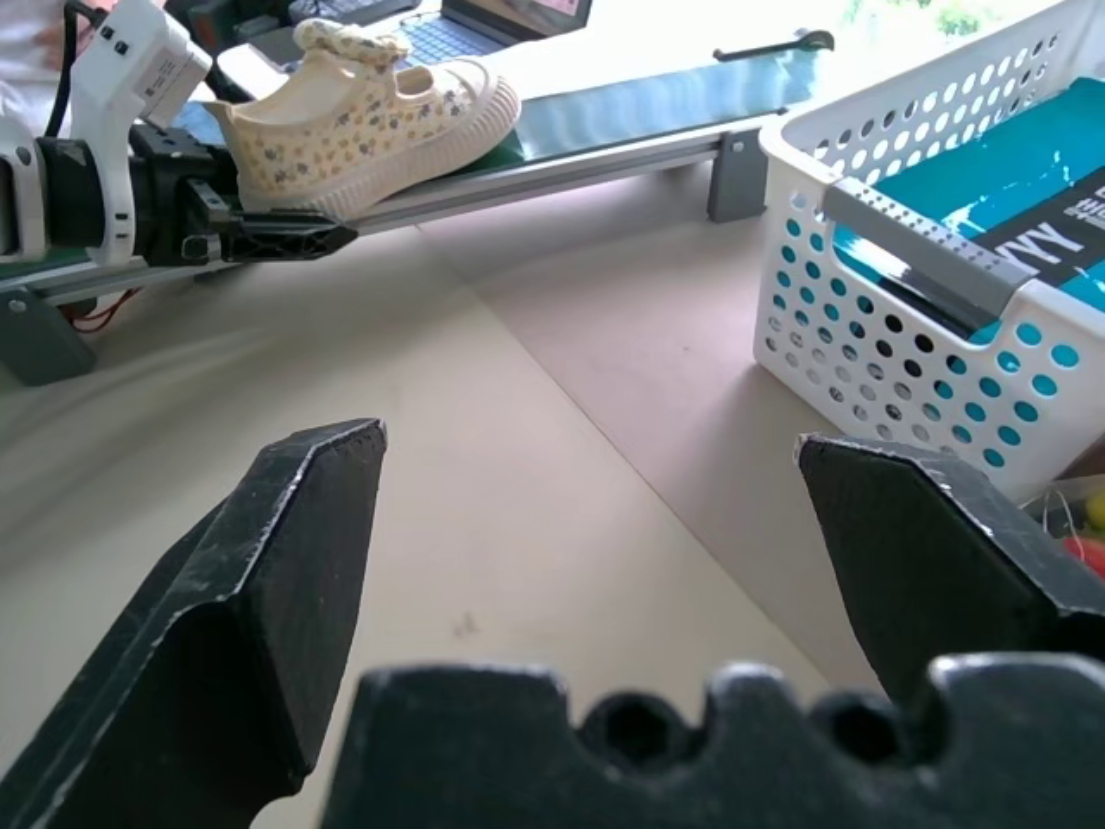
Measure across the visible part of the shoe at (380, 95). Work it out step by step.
Physical size ~ 14.3 cm
Edge pixels: (236, 163), (463, 57)
Size in pixels = sqrt((463 - 236)**2 + (163 - 57)**2) = 251 px
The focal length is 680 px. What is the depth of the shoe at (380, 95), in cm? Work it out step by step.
Distance from the camera = focal length * physical size / size in pixels = 680 * 14.3 / 251 = 38.7 cm
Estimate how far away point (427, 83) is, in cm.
37.8
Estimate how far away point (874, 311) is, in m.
0.278
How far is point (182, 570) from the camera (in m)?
0.060
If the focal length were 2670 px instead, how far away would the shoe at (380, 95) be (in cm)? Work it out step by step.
Distance from the camera = focal length * physical size / size in pixels = 2670 * 14.3 / 251 = 152.1 cm
